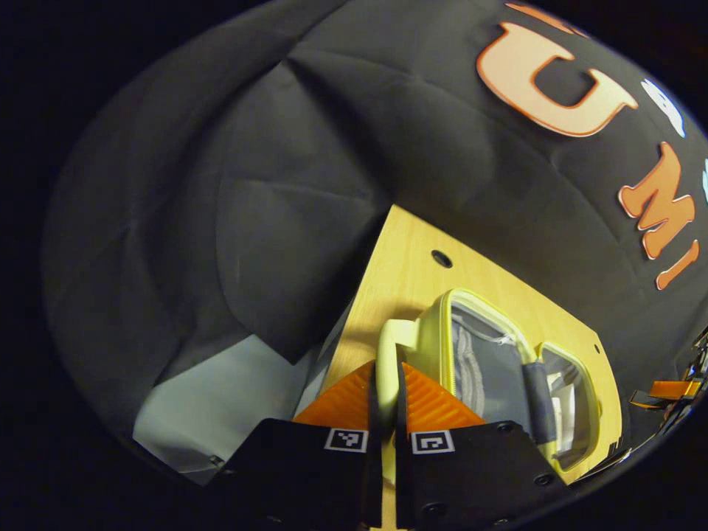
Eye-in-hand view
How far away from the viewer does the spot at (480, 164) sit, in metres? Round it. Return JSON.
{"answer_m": 0.42}
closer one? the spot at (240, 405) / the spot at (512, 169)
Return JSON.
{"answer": "spot at (512, 169)"}
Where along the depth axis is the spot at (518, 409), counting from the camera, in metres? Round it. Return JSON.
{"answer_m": 0.19}
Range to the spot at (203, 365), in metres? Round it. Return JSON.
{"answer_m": 0.79}
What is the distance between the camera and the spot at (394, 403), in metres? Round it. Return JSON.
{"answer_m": 0.09}
